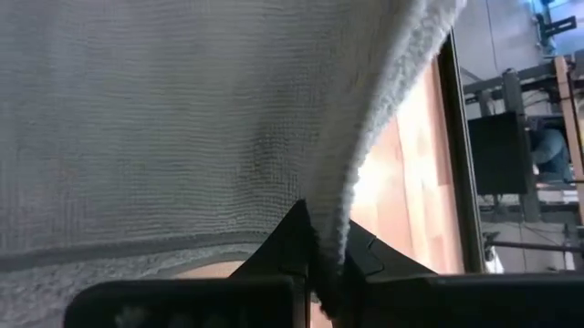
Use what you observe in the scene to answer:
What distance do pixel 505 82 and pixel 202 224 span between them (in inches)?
116.63

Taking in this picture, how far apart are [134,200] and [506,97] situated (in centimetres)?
293.3

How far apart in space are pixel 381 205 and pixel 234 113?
0.547 ft

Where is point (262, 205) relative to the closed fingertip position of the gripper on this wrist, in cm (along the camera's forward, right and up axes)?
(3.6, -2.5, -0.1)

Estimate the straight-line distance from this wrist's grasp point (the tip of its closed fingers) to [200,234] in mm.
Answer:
62

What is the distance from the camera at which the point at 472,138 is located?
7.668 ft

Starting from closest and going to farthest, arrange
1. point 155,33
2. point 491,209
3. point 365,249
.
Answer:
point 365,249 → point 155,33 → point 491,209

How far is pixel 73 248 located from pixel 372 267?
0.354ft

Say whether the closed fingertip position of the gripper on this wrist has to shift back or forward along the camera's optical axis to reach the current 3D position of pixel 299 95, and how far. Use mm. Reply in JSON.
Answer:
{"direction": "forward", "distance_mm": 31}

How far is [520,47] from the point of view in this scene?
13.572 ft

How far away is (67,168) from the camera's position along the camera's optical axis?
4.35 inches

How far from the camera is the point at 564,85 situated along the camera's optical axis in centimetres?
214.9

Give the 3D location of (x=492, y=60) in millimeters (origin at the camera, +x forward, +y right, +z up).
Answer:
(3495, 2385, 1241)

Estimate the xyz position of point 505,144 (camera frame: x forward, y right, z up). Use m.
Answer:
(2.167, 1.579, 0.150)

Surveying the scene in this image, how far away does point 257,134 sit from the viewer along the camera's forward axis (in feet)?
0.484

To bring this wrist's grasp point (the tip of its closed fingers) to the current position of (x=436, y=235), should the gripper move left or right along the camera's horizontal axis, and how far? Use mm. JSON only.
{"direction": "right", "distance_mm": 151}

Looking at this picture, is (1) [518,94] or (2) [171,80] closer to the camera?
(2) [171,80]

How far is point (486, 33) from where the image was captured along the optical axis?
3487 millimetres

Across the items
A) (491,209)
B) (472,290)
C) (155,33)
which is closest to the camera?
(472,290)

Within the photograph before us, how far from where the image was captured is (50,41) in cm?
11.3

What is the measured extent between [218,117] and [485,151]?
8.541 ft

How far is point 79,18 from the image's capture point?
0.393ft

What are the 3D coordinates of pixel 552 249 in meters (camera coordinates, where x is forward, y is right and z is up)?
(2.443, 2.168, -0.704)

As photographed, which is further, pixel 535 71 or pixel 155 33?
pixel 535 71

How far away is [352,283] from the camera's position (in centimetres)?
6.7

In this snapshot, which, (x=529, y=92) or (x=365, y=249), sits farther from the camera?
(x=529, y=92)

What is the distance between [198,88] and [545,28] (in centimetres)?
528.2
